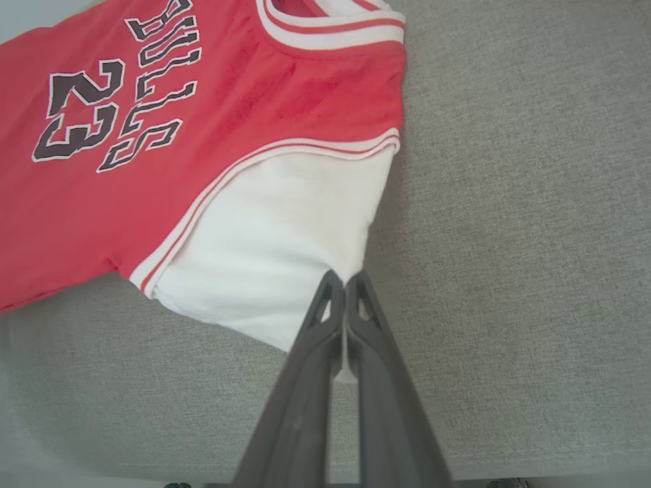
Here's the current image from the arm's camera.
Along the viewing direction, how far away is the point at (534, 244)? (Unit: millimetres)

It's roughly 148 millimetres from the lens.

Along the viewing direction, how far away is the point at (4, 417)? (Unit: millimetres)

It's roughly 271 millimetres from the lens.

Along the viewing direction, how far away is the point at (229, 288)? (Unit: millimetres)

It's roughly 155 millimetres from the lens.

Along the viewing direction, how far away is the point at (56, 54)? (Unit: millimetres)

It's roughly 303 millimetres from the lens.

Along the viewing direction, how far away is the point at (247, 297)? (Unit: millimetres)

It's roughly 151 millimetres from the lens.

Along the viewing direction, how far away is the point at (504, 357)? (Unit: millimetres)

It's roughly 149 millimetres from the lens.

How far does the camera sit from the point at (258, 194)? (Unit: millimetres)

Depth: 159 millimetres.

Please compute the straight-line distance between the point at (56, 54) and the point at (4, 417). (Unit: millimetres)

~304 millimetres

